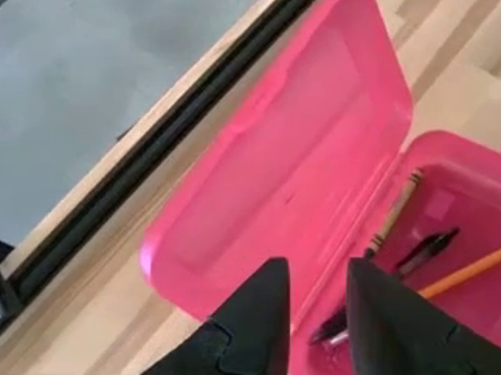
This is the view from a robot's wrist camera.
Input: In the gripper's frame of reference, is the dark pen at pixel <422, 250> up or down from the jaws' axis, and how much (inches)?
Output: The up/down offset of the dark pen at pixel <422, 250> from the tool axis, in gripper coordinates, is 4.7 inches down.
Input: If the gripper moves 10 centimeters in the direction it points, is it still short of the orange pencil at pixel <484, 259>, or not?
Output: yep
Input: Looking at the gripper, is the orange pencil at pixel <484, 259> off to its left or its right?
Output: The orange pencil at pixel <484, 259>? right.
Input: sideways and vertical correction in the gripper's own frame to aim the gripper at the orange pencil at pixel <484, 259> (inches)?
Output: The alignment correction needed for the orange pencil at pixel <484, 259> in the gripper's own frame is 5.9 inches to the right and 4.8 inches down.
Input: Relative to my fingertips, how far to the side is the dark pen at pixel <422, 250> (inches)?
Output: Estimate: 4.1 inches to the right.
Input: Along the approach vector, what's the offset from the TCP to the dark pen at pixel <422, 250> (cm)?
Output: The dark pen at pixel <422, 250> is 26.3 centimeters ahead.
